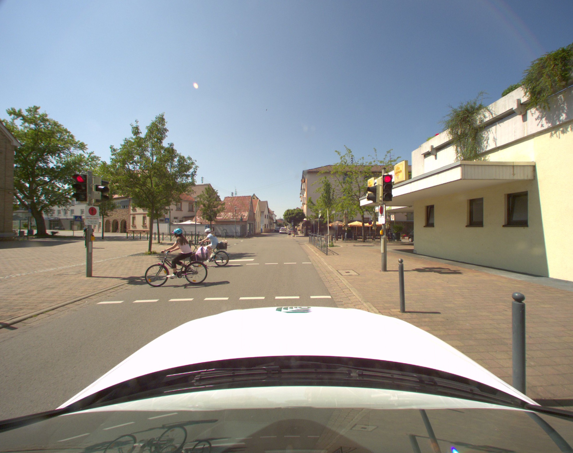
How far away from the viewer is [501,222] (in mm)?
6805

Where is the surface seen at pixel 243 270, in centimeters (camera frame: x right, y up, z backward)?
(-164, -154, -744)

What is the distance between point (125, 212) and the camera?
4421 cm

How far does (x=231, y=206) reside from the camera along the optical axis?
41168 mm

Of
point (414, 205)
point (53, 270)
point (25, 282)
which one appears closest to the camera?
point (25, 282)

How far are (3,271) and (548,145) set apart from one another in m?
17.0

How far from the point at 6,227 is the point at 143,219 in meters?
20.2

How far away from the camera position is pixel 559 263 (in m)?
5.37

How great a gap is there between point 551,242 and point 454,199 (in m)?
3.38

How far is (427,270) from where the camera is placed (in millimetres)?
6631

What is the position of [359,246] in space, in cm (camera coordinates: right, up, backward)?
(484, -147, -1505)

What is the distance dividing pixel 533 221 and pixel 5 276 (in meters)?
15.7

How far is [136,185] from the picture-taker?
1074cm

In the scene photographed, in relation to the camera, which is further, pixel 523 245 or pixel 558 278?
pixel 523 245

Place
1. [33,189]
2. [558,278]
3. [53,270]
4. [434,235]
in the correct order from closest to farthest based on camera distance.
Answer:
[558,278] < [53,270] < [434,235] < [33,189]

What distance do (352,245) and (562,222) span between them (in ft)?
36.2

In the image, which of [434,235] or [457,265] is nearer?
[457,265]

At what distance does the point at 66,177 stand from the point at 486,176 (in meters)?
41.5

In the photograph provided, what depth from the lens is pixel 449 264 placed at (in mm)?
7431

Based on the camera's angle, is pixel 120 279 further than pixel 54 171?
No

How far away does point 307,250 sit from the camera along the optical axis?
47.5 feet

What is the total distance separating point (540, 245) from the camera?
5767mm

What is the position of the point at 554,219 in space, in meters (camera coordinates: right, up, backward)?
(6.75, 0.14, -5.49)
